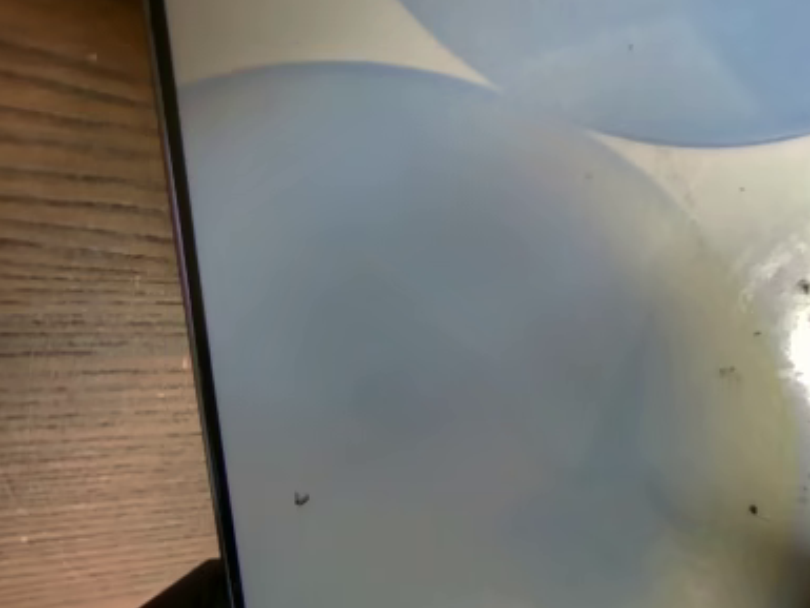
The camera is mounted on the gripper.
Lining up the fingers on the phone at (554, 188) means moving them 0.6 centimetres right and 5.8 centimetres up.
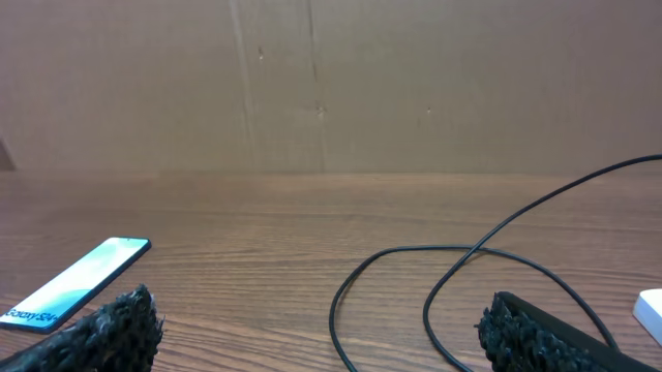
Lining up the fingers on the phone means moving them 30.9 centimetres left and 20.3 centimetres down.
